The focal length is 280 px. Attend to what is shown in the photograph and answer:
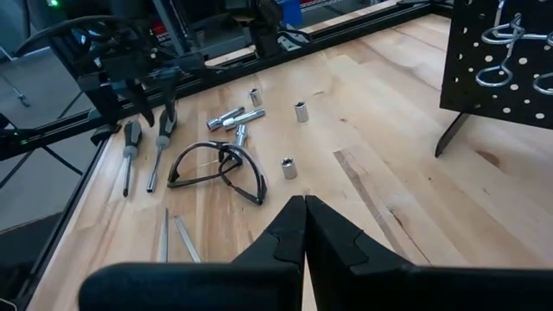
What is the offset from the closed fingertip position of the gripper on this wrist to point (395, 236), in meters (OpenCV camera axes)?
(0.092, 0.051, 0.133)

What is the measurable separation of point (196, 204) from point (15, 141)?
52.5 cm

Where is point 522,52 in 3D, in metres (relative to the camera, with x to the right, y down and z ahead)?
(0.212, -0.091, 0.239)

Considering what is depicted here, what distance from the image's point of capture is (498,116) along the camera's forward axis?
0.931ft

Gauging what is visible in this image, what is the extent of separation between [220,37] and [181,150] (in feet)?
8.064

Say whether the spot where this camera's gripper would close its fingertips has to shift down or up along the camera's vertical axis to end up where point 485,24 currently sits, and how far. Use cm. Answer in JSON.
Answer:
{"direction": "up", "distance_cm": 13.7}

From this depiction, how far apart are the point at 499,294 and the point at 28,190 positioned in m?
2.719

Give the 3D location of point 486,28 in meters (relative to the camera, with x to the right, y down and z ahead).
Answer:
(0.187, -0.115, 0.247)

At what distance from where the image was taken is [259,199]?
30.7 centimetres

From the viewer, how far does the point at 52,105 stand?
10.382 ft

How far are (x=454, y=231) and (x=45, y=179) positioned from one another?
2665mm

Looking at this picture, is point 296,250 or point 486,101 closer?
point 296,250

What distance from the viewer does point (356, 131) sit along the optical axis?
364 mm

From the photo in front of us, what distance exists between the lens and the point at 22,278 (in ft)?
1.015

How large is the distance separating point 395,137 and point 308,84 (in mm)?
213

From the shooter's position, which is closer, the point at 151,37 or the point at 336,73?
the point at 151,37

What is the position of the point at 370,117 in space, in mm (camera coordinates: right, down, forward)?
(127, -54, 380)

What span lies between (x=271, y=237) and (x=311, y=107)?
0.382 meters

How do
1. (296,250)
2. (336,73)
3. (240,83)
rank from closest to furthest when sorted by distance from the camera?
(296,250) < (336,73) < (240,83)

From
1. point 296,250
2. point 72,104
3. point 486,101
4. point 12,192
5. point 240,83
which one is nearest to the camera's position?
point 296,250

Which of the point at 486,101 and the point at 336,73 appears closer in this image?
the point at 486,101

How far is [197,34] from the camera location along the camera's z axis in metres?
2.902

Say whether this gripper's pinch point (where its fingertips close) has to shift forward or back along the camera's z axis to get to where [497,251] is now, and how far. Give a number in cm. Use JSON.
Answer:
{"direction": "forward", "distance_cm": 10.3}

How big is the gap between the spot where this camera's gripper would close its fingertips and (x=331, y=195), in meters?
0.192

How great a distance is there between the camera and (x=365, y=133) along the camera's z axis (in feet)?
1.168

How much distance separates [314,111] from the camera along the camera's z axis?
1.401 ft

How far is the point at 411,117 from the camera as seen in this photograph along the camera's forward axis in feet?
1.174
